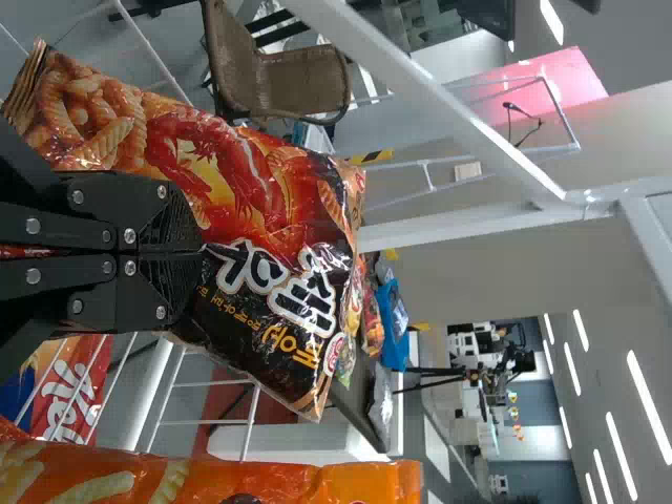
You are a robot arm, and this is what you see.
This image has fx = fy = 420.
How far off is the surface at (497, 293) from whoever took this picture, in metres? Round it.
Approximately 2.06 metres.

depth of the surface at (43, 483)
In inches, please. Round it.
Approximately 7 inches.

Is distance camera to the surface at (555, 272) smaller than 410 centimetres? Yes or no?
Yes.

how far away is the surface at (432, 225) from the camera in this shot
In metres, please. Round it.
Approximately 0.31 metres.

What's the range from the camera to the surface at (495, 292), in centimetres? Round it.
Approximately 206 centimetres.

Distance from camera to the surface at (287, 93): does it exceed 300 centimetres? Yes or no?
No.

